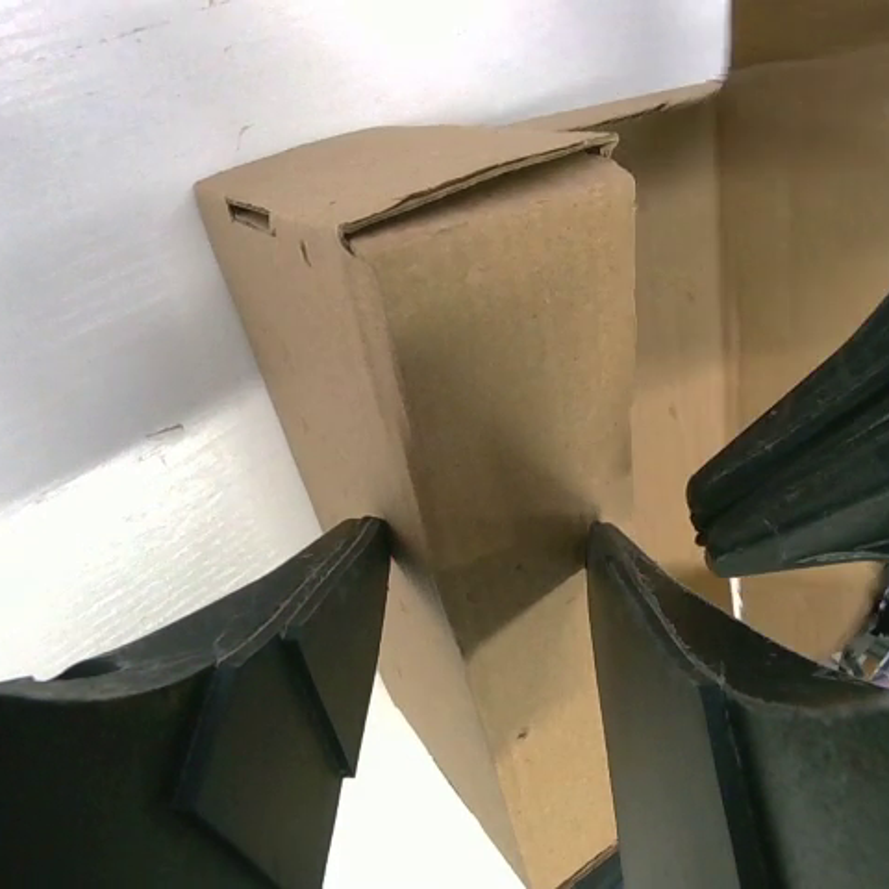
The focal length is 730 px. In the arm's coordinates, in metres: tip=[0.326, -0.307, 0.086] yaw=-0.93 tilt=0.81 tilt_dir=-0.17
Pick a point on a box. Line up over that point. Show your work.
Box: pixel (438, 297)
Where the gripper would land: (477, 525)
Offset right in the image ≈ -0.020 m
Offset up in the image ≈ 0.051 m
Image right, in the arm's axes = (cos(yaw), sin(yaw)) = (cos(-0.93), sin(-0.93)) = (0.598, -0.802)
Image up, in the arm's axes = (-sin(yaw), cos(yaw)) = (0.802, 0.598)
Move = offset right × image right + offset up × image up = -0.020 × (0.598, -0.802) + 0.051 × (0.802, 0.598) = (0.029, 0.047) m
Goal = tip + move = (0.326, -0.307) + (0.029, 0.047) = (0.355, -0.260) m
Distance to move = √(0.029² + 0.047²) = 0.055 m
Lined up before moving (within 0.02 m)? 0.055 ≥ 0.02, so no
